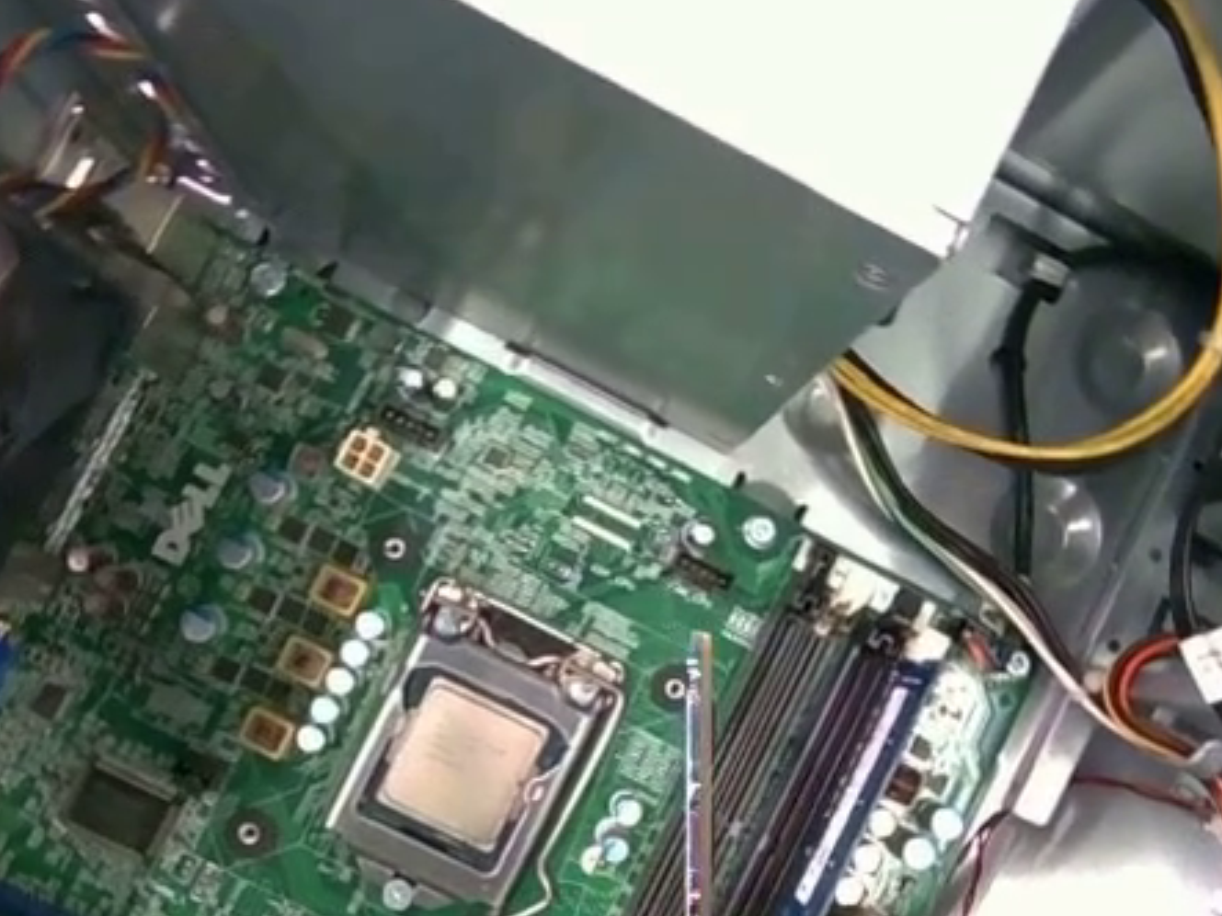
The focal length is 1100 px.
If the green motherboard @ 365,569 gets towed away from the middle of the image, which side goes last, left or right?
right
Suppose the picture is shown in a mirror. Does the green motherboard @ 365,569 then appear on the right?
yes
